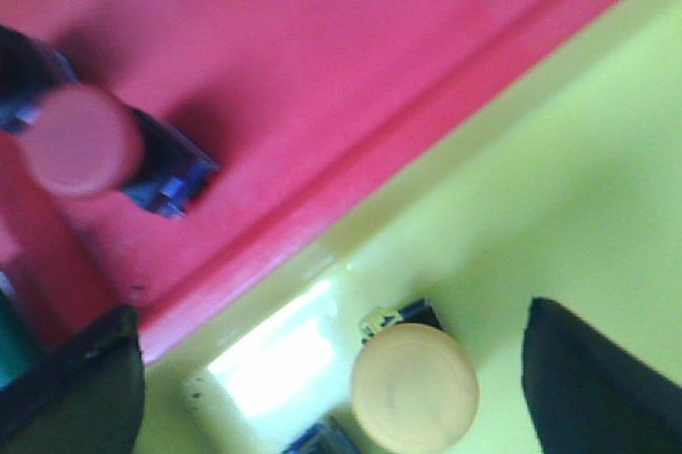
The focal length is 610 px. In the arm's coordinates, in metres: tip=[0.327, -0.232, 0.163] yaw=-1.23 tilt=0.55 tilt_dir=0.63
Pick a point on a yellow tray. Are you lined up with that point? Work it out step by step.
Yellow tray: at (610, 159)
Spot straight below the gripper: (386, 325)
Error right in the picture ≈ 0.085 m
Error up in the picture ≈ 0.061 m
Picture right, in the arm's axes = (cos(yaw), sin(yaw)) = (cos(-1.23), sin(-1.23)) = (0.334, -0.942)
Picture up, in the arm's axes = (-sin(yaw), cos(yaw)) = (0.942, 0.334)
Move = error right × picture right + error up × picture up = 0.085 × (0.334, -0.942) + 0.061 × (0.942, 0.334) = (0.086, -0.060) m
Target = tip + move = (0.327, -0.232) + (0.086, -0.060) = (0.413, -0.292) m
Length of the move = √(0.086² + (-0.060)²) = 0.105 m
Lined up (within 0.02 m)? 0.105 ≥ 0.02, so no
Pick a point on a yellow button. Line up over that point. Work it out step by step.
Yellow button: at (415, 387)
Spot straight below the gripper: (386, 325)
Error right in the picture ≈ 0.009 m
Error up in the picture ≈ -0.018 m
Picture right, in the arm's axes = (cos(yaw), sin(yaw)) = (cos(-1.23), sin(-1.23)) = (0.334, -0.942)
Picture up, in the arm's axes = (-sin(yaw), cos(yaw)) = (0.942, 0.334)
Move = error right × picture right + error up × picture up = 0.009 × (0.334, -0.942) + (-0.018) × (0.942, 0.334) = (-0.014, -0.014) m
Target = tip + move = (0.327, -0.232) + (-0.014, -0.014) = (0.313, -0.246) m
Length of the move = √((-0.014)² + (-0.014)²) = 0.01980 m
Lined up before the move (within 0.02 m)? 0.01980 < 0.02, so yes
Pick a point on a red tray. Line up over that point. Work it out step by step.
Red tray: at (310, 35)
Spot straight below the gripper: (386, 325)
Error right in the picture ≈ -0.036 m
Error up in the picture ≈ 0.122 m
Picture right, in the arm's axes = (cos(yaw), sin(yaw)) = (cos(-1.23), sin(-1.23)) = (0.334, -0.942)
Picture up, in the arm's axes = (-sin(yaw), cos(yaw)) = (0.942, 0.334)
Move = error right × picture right + error up × picture up = -0.036 × (0.334, -0.942) + 0.122 × (0.942, 0.334) = (0.103, 0.075) m
Target = tip + move = (0.327, -0.232) + (0.103, 0.075) = (0.430, -0.157) m
Length of the move = √(0.103² + 0.075²) = 0.127 m
Lined up before the move (within 0.02 m)? 0.127 ≥ 0.02, so no
